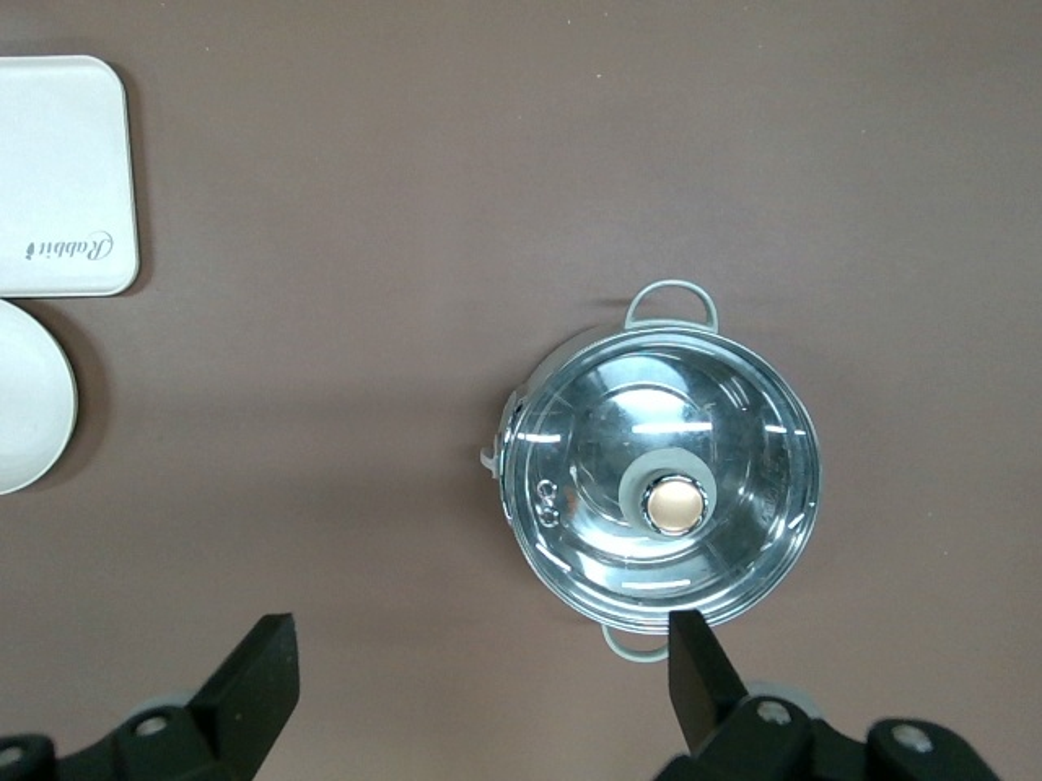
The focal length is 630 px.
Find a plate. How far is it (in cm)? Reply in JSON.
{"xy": [25, 415], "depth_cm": 61.8}
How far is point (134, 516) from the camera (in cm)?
63.5
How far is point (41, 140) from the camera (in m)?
0.59
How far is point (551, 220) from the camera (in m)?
0.59
